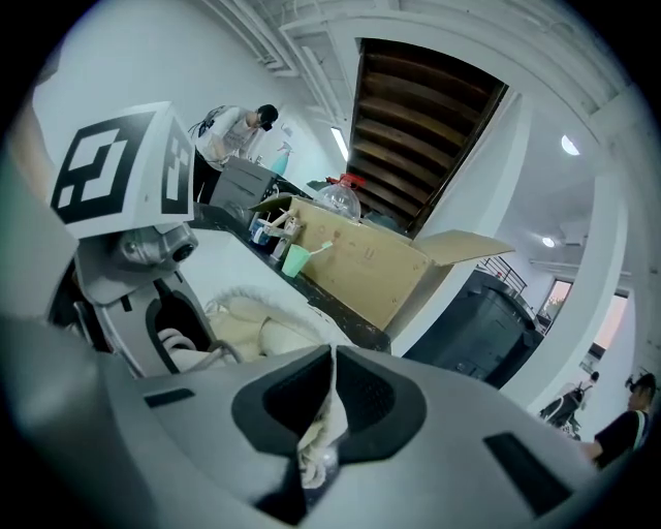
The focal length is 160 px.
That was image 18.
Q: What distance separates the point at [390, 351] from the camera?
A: 0.436 m.
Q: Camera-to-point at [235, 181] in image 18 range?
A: 0.816 m.
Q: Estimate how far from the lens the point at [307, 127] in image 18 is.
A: 2.310 m.
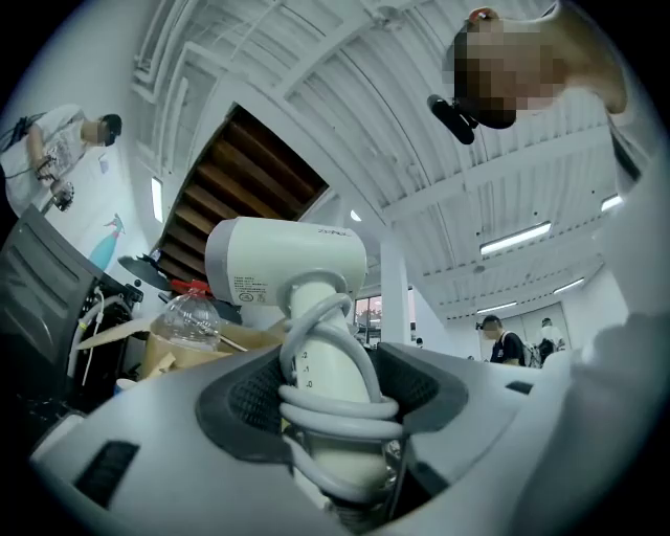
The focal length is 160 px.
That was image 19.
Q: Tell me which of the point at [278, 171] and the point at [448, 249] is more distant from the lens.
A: The point at [448, 249].
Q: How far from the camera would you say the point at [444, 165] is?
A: 1.304 m.
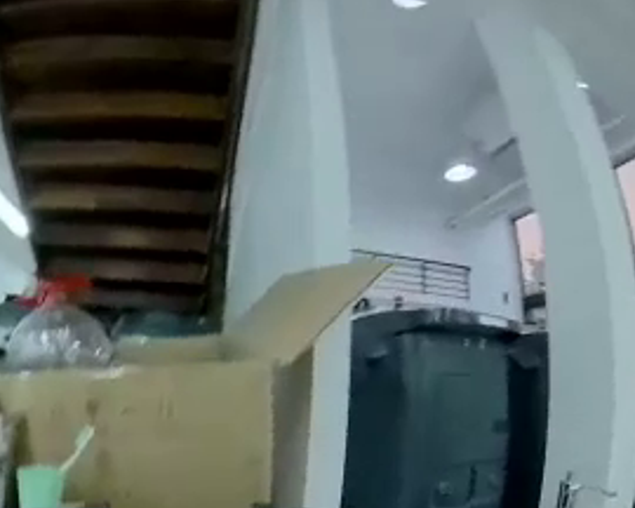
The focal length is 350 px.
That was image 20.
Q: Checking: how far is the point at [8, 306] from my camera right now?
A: 1.116 m.
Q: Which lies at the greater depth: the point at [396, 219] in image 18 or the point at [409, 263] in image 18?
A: The point at [396, 219] in image 18.
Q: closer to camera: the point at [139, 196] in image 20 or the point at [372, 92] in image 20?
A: The point at [139, 196] in image 20.
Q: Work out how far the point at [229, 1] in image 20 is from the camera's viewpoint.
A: 1.475 m.
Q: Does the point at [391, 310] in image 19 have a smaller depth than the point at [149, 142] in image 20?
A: Yes.
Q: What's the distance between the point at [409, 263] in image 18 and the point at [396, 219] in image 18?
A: 2.147 m.
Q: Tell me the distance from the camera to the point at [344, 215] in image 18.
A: 0.680 m.
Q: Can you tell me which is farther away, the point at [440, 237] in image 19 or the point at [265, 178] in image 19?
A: The point at [440, 237] in image 19.
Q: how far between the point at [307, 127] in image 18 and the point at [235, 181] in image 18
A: 2.571 m.
